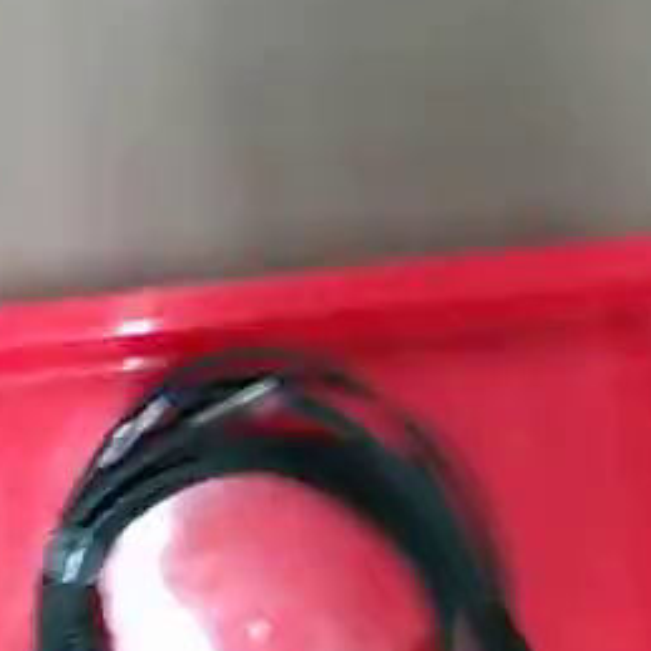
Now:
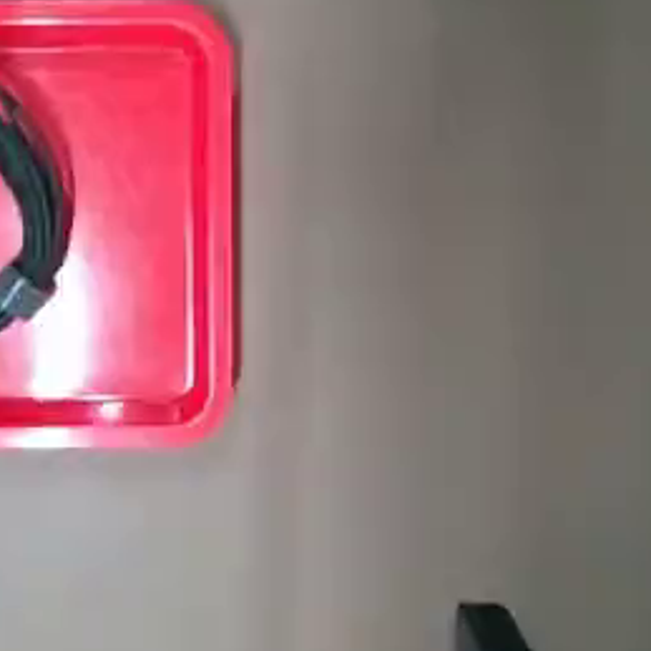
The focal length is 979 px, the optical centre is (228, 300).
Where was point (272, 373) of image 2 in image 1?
out of view
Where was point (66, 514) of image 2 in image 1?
out of view
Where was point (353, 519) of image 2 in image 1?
out of view
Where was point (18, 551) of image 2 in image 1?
out of view
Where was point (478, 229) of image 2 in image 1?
out of view
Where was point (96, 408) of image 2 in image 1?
out of view
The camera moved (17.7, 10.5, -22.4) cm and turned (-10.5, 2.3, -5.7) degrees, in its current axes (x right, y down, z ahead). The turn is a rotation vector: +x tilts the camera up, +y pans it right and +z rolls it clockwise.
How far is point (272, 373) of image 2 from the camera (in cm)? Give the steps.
Match in image 1: out of view, so can't triangulate
Depth ≈ 61.7 cm
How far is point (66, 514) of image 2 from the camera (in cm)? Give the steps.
Match in image 1: out of view, so can't triangulate
Depth ≈ 63.1 cm
